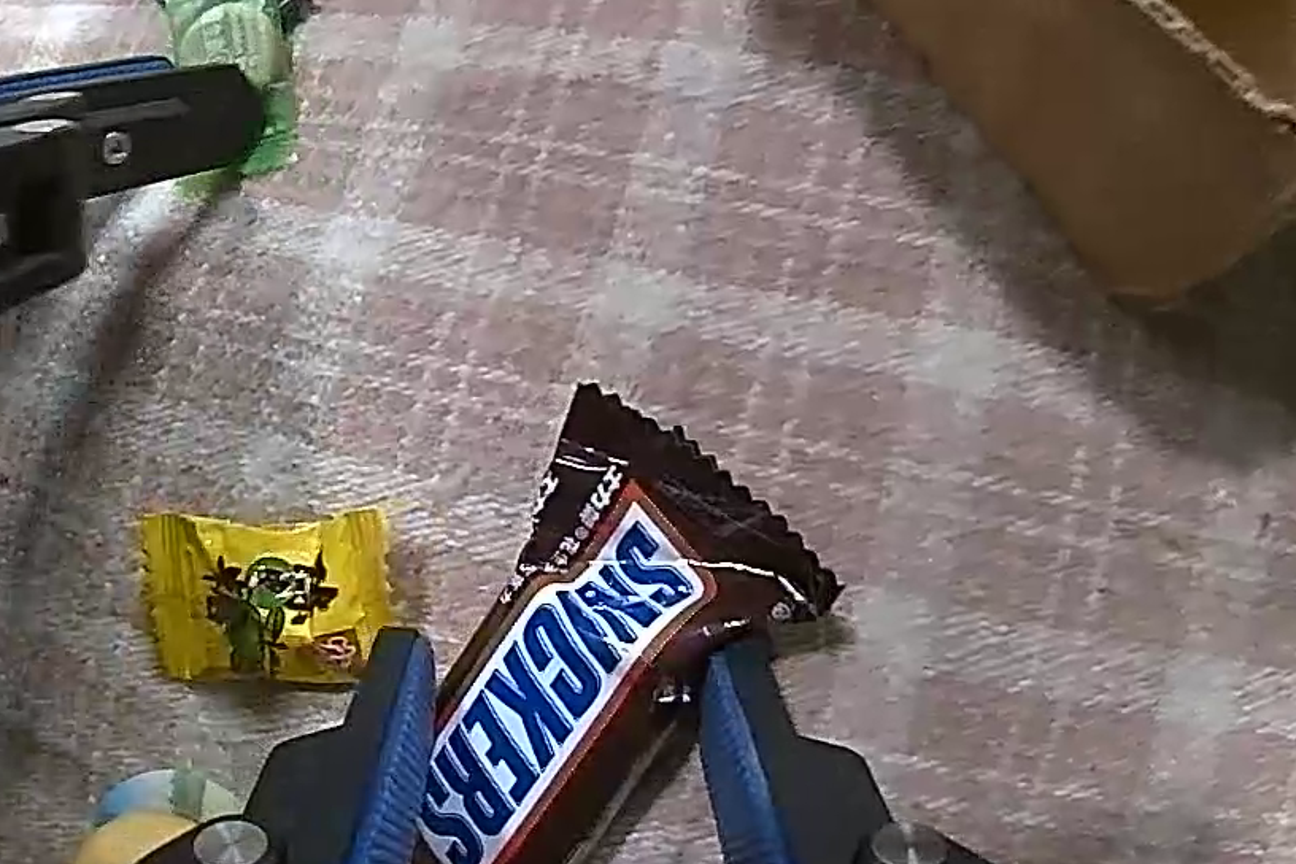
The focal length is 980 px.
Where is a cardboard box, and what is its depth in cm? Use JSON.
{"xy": [1215, 115], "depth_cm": 7.3}
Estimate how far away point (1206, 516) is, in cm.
11.7
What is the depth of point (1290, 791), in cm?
10.5
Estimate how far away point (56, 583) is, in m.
0.161
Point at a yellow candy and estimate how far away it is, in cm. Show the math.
Location: (245, 602)
Opposite edges: (264, 527), (268, 678)
Span in pixels = sqrt((268 - 264)**2 + (678 - 527)**2) = 151 px
True span ~ 2.3 cm
Depth = focal length * true span / span in pixels = 980 * 2.3 / 151 = 14.9 cm
